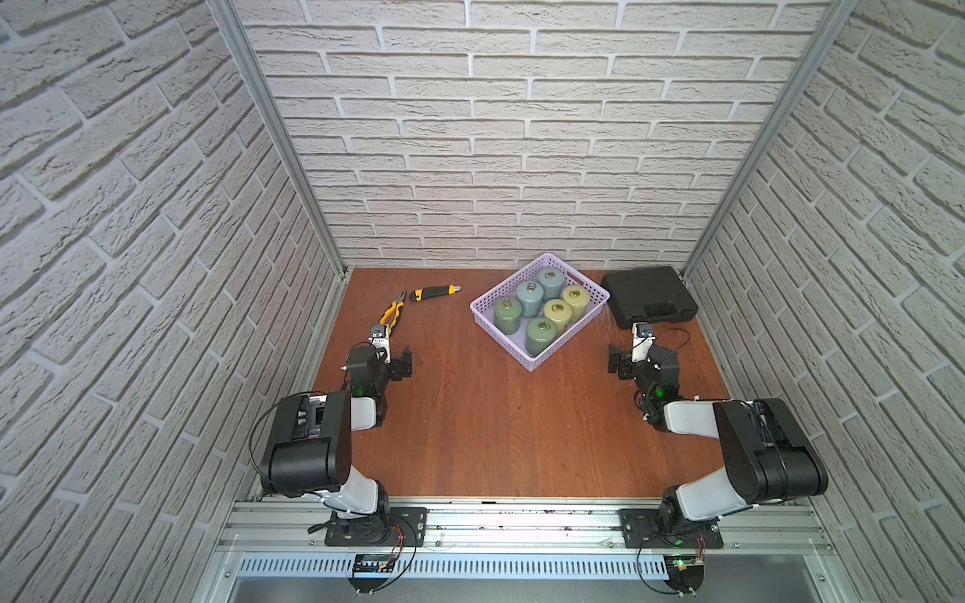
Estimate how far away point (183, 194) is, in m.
0.628
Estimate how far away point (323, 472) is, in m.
0.451
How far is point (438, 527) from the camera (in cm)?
76.9
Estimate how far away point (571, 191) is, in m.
1.042
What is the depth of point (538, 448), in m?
0.866
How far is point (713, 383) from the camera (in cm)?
97.8
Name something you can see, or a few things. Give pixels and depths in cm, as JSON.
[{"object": "yellow black utility knife", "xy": [430, 291], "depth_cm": 115.4}, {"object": "black plastic tool case", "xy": [645, 295], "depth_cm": 109.7}]
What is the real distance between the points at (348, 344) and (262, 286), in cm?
28.1
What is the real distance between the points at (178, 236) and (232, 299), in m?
0.170
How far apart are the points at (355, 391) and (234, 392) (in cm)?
26.7
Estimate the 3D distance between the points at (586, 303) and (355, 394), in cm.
65.0
